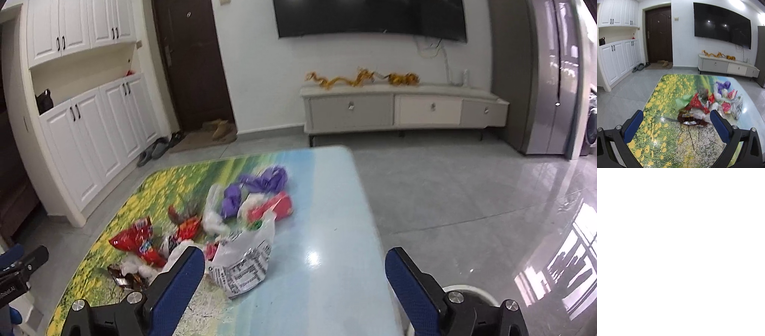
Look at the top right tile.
true distance the low drawer console at <728, 65> to the brown entry door at <659, 35> (m) ... 2.10
distance from point <718, 68> to point <700, 53> (m) ... 0.54
measured depth of point <718, 68> (m) ... 1.55
estimated depth of the brown entry door at <659, 35> (m) ... 2.06
line length point <699, 96> to point <617, 79> (m) ... 1.78
camera distance difference point <657, 38> vs the low drawer console at <728, 65> (m) ... 0.63
point <653, 82> distance from point <657, 38> (m) ... 1.57
